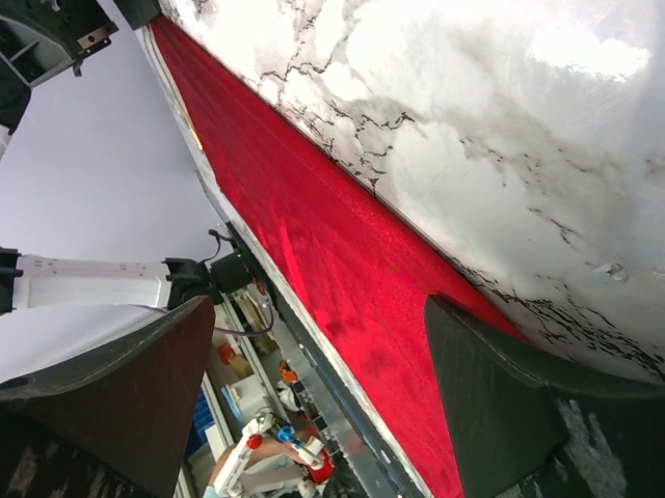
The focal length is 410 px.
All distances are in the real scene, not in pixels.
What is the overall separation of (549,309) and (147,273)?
62.1 centimetres

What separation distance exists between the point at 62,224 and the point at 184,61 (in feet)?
1.971

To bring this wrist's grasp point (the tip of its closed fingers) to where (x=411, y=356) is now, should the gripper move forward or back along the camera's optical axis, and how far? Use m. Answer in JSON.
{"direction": "forward", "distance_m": 0.052}

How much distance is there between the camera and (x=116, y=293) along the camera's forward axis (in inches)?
23.37

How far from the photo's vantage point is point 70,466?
69 millimetres

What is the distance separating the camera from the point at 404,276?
16.1cm

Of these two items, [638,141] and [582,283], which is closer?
[638,141]

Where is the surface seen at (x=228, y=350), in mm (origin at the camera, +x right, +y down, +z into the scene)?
(-743, 686, 2819)

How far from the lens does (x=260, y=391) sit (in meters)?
2.394

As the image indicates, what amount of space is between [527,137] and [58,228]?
0.922 metres

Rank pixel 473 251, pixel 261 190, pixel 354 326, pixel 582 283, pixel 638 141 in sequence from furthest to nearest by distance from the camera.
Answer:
pixel 261 190, pixel 354 326, pixel 473 251, pixel 582 283, pixel 638 141

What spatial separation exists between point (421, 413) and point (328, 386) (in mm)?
341

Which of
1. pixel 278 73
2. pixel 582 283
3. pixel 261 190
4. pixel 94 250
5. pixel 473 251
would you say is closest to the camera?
pixel 582 283

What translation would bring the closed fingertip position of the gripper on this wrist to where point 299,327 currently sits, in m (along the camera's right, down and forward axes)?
(-0.043, 0.085, 0.411)

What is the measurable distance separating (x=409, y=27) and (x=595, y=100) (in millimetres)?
47

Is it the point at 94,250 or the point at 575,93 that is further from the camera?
the point at 94,250

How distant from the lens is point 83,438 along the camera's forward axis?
0.072m

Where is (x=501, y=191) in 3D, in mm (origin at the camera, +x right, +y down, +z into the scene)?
(38, -14, 93)

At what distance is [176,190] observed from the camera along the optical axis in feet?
2.867

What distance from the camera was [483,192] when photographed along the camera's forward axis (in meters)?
0.099

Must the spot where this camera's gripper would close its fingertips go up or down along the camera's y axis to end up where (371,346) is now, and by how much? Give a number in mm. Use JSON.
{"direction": "down", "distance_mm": 41}

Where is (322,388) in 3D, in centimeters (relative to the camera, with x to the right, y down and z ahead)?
(-2.1, 22.6, 67.0)

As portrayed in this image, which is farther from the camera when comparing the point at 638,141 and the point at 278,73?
the point at 278,73

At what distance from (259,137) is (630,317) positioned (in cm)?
22.5

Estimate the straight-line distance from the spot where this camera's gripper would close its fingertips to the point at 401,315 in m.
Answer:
0.053

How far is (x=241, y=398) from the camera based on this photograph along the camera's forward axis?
93.48 inches

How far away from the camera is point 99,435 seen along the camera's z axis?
7.7cm
